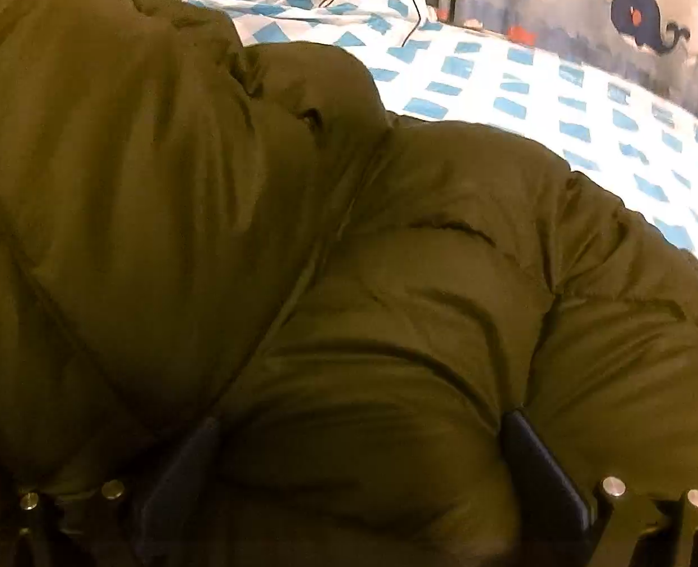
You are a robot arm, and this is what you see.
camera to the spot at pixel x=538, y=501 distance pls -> 2.9 inches.
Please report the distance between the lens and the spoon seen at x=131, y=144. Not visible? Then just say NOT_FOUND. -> NOT_FOUND
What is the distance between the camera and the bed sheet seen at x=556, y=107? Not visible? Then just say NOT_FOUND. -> 18.6 inches.
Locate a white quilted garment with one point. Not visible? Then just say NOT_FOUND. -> NOT_FOUND
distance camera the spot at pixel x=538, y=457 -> 3.3 inches.
